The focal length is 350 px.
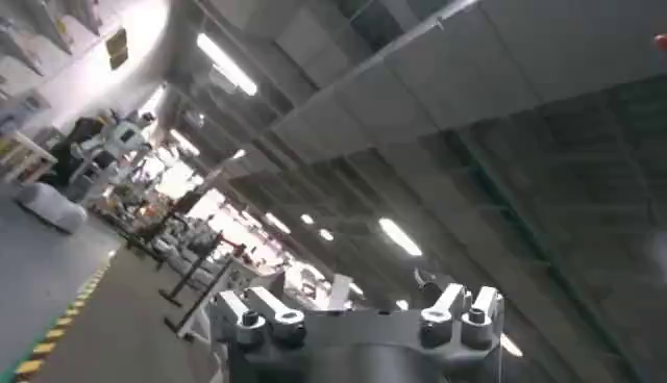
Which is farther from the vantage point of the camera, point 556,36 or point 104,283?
point 104,283

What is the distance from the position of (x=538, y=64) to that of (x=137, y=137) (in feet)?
12.942

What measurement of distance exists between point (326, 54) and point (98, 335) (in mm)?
3970

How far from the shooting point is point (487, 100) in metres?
2.647

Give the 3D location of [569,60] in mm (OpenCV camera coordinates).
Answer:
(1366, -811, 2010)

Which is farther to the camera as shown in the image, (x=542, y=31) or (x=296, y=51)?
(x=296, y=51)

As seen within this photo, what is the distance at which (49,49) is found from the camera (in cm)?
314.8

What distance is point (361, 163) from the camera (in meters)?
5.706

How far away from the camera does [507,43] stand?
2.194m

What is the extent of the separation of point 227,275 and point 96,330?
120.3 centimetres

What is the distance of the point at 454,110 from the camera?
2.986 meters

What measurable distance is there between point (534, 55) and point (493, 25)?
317 millimetres

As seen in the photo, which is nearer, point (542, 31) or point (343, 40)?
point (542, 31)

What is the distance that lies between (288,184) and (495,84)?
6.858 meters

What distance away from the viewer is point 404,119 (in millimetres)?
3552

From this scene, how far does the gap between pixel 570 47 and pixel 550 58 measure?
0.413ft

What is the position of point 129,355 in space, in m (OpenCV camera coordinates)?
(-1.223, 0.922, 2.007)

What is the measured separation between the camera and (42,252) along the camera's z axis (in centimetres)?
269.1

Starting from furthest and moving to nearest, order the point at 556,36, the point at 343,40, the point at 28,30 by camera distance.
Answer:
the point at 343,40 > the point at 28,30 > the point at 556,36

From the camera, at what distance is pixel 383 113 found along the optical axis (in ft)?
12.298

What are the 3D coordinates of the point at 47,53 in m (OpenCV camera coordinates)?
(-2.697, -1.346, 3.172)

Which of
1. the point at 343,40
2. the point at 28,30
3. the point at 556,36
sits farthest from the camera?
the point at 343,40

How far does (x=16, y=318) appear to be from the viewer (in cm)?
156.0
